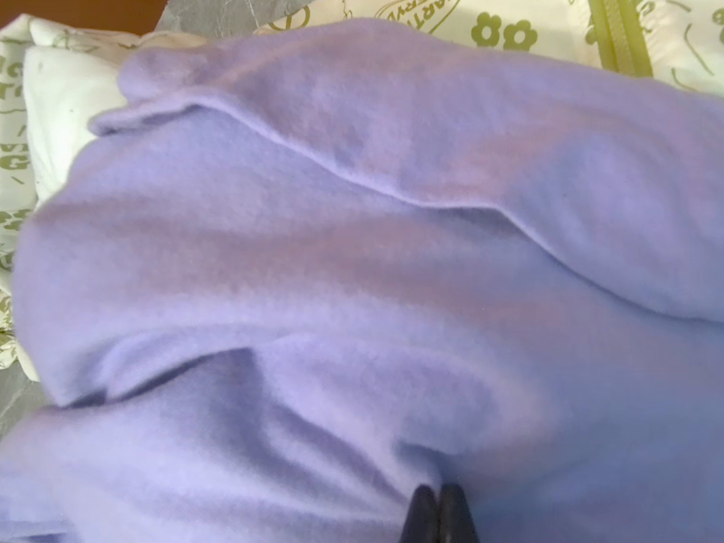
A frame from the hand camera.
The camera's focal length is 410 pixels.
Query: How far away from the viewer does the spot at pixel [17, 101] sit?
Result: 20.9 cm
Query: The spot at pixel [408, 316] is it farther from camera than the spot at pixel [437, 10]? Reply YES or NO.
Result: NO
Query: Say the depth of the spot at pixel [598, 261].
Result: 9.6 cm
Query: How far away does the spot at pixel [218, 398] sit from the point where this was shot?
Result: 10.1 cm
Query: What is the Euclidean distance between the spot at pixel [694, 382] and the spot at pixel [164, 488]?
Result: 13.3 cm
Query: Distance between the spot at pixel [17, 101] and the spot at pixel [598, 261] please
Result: 24.3 cm
